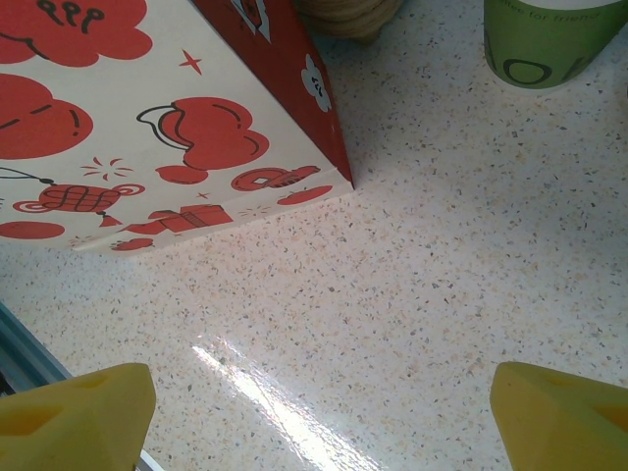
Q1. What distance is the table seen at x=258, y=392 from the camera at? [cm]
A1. About 28.0 cm.

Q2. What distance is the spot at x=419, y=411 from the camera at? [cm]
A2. About 24.5 cm.

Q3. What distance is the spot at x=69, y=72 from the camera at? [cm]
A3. About 11.7 cm.

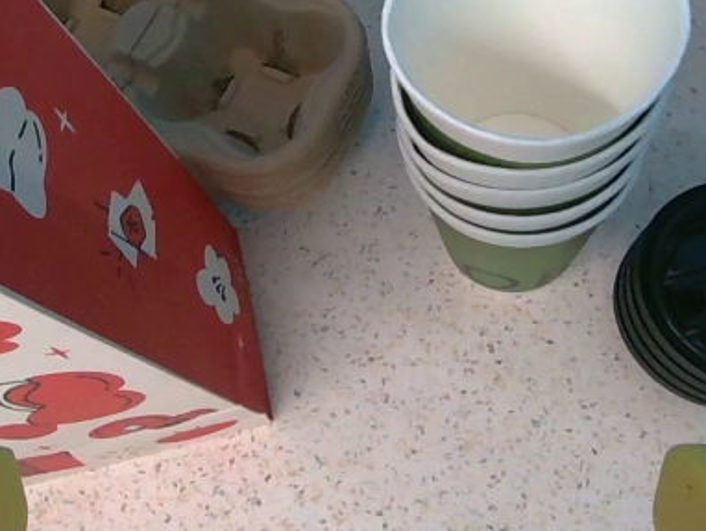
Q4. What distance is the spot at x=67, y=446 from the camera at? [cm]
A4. About 30.4 cm.

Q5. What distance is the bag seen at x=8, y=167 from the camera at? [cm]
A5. About 18.4 cm.

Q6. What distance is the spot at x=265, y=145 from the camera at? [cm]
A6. About 36.4 cm.

